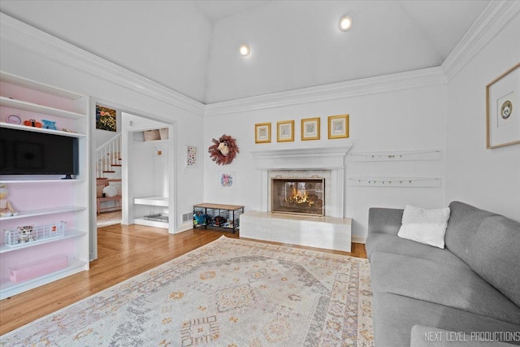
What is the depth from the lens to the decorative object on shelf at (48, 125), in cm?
239.8
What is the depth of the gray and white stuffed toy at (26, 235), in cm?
224.8
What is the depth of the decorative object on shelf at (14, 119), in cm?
220.3
